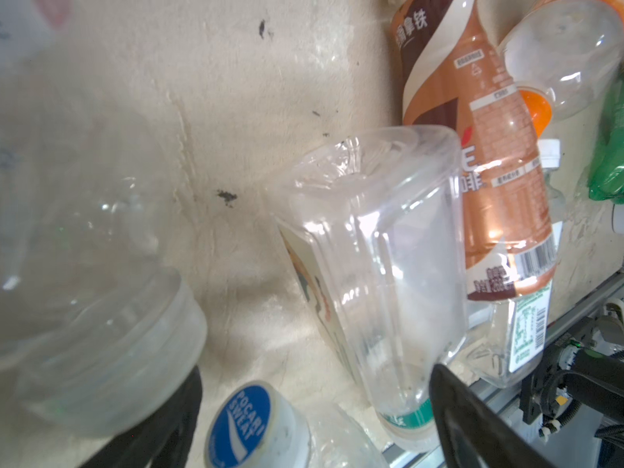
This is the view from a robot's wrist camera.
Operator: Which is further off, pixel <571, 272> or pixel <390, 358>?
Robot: The more distant is pixel <571, 272>.
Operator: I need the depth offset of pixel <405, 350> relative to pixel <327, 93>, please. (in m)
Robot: Looks like -0.033m.
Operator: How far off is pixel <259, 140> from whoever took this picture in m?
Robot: About 0.111m.
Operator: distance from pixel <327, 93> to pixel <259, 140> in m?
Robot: I get 0.041m.
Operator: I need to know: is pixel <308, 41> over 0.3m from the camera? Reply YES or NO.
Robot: NO.
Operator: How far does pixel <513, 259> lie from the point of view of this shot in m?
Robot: Around 0.118m.
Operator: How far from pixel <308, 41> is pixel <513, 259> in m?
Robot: My estimate is 0.130m.
